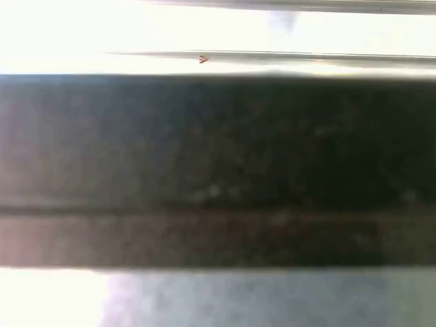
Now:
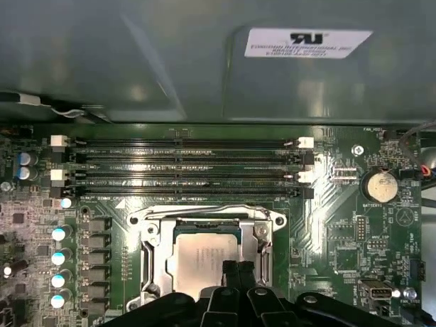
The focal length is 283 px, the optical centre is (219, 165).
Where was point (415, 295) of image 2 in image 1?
out of view
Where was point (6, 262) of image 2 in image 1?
out of view
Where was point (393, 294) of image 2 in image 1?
out of view
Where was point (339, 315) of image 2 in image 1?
on the gripper
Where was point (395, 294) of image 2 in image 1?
out of view
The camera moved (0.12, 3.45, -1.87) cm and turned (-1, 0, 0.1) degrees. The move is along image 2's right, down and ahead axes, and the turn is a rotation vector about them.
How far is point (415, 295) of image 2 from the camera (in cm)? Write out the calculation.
Same point in image 1: out of view, so can't triangulate
Estimated depth: about 18.3 cm
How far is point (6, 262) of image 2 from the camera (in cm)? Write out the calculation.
Same point in image 1: out of view, so can't triangulate
Estimated depth: about 17.4 cm
